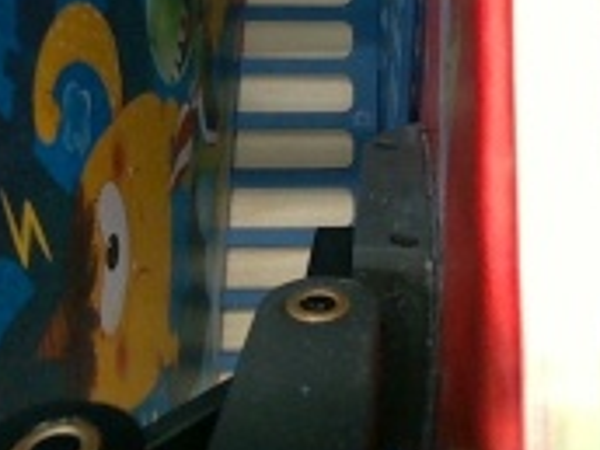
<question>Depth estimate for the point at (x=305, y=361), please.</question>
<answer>approximately 70 millimetres</answer>
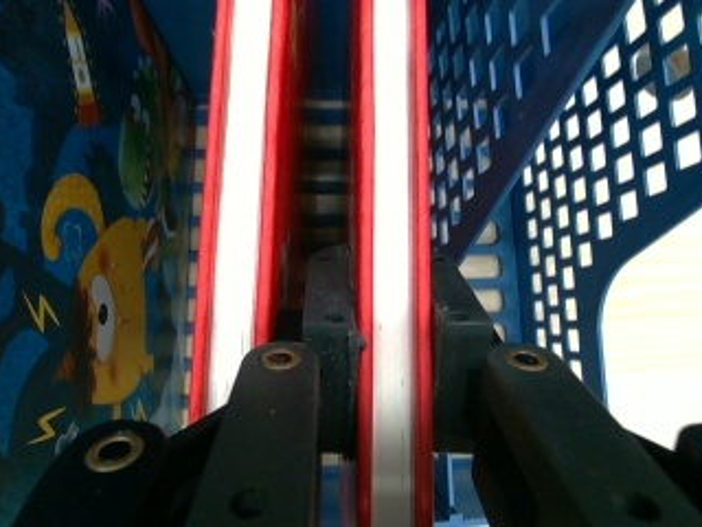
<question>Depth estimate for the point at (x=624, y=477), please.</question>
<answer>approximately 52 millimetres</answer>
